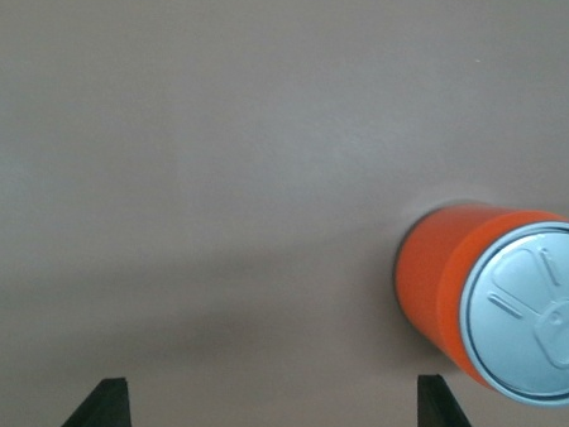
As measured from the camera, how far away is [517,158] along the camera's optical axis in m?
0.616

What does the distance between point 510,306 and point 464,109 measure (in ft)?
0.938

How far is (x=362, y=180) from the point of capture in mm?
616

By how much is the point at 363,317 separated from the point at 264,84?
322mm

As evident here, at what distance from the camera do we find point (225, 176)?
2.013 ft

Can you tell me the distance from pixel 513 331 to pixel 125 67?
0.520 meters

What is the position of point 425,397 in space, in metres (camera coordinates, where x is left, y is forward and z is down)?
(-0.040, 0.138, 0.052)

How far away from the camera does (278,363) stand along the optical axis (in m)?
0.631

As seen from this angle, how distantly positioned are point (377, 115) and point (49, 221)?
0.428 m

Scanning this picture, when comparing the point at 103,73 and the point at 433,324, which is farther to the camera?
the point at 103,73

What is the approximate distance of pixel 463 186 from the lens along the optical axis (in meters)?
0.618

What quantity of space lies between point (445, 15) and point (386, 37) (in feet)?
0.266

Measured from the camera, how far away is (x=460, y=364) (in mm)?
458

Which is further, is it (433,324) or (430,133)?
(430,133)

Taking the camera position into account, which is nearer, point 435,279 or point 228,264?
point 435,279

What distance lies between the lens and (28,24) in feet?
1.962

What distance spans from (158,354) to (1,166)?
0.990 feet

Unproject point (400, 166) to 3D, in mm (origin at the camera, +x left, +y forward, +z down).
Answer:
(-147, 615, -60)

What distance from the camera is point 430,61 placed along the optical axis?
1.988ft

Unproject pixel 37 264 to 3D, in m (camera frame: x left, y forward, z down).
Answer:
(0.306, 0.619, 0.063)

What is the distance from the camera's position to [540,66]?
0.608 metres
